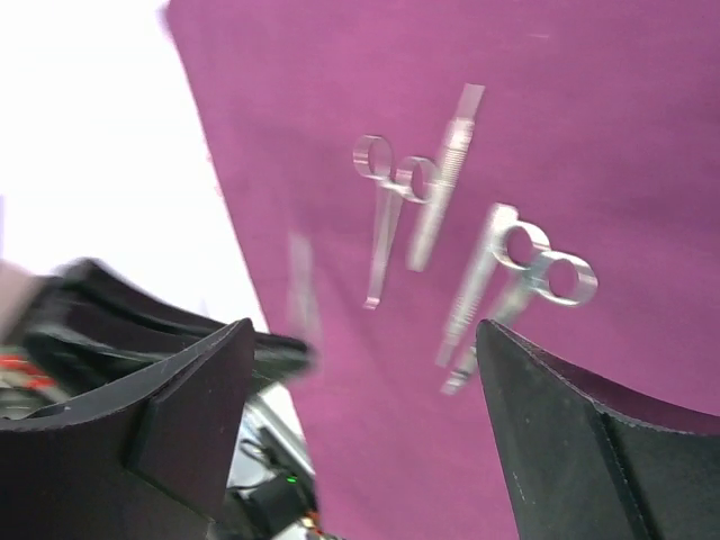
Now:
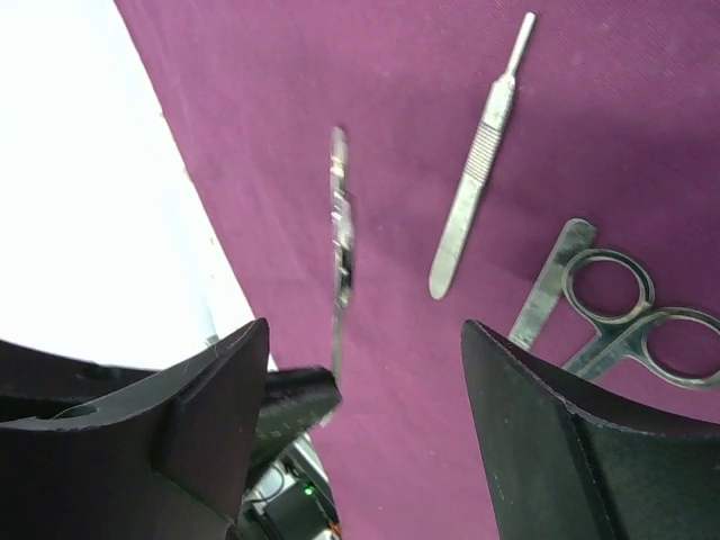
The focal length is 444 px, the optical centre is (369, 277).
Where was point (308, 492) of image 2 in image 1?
[291, 480]
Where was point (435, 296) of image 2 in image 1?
[418, 269]
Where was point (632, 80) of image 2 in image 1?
[531, 124]
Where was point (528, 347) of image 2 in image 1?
[477, 298]
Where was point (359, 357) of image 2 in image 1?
[353, 332]
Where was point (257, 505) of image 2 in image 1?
[241, 492]
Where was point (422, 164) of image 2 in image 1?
[414, 175]
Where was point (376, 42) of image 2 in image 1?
[390, 96]
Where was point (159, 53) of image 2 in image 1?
[214, 93]
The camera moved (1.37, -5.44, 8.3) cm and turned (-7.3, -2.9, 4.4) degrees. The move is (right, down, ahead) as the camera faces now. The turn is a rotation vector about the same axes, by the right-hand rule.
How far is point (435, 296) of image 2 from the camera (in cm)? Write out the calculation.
In image 1: (418, 269)
Lens distortion: small
Corrected for the turn = (418, 269) rotated by (7.3, 2.9, -4.4) degrees = (439, 207)
Parallax in y = 207 - 296 = -89 px
Pixels from centre = 207 - 277 = -70 px
Depth = (focal length * move down - pixels from centre * move ahead) / parallax = (444 * (-5.44) - (-70) * 8.3) / (-89) = (-2415.36 - (-581)) / (-89) = -1834.36 / (-89) = 20.6 cm
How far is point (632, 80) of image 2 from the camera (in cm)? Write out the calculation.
In image 1: (531, 124)
Lens distortion: small
Corrected for the turn = (531, 124) rotated by (7.3, 2.9, -4.4) degrees = (552, 39)
Parallax in x = 552 - 632 = -80 px
Pixels from centre = 552 - 369 = 183 px
Depth = (focal length * move right - pixels from centre * move ahead) / parallax = (444 * 1.37 - 183 * 8.3) / (-80) = (608.28 - 1518.9) / (-80) = -910.62 / (-80) = 11.4 cm
